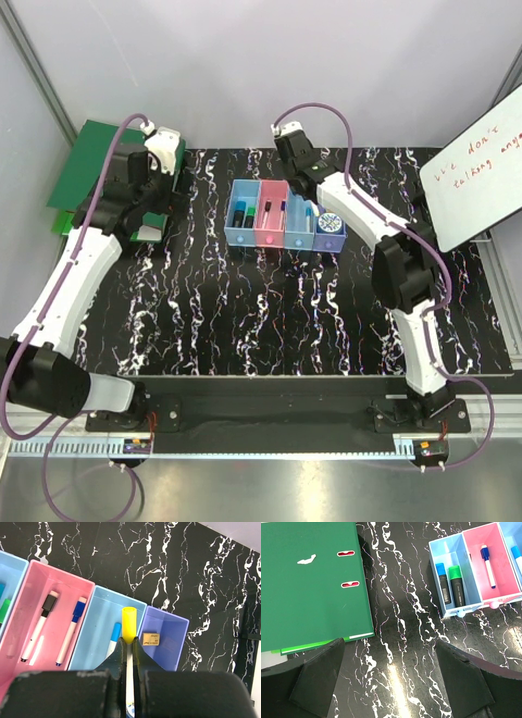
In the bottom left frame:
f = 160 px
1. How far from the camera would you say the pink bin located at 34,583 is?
7.9 inches
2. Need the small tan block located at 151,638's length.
1.2 inches
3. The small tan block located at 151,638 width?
0.9 inches
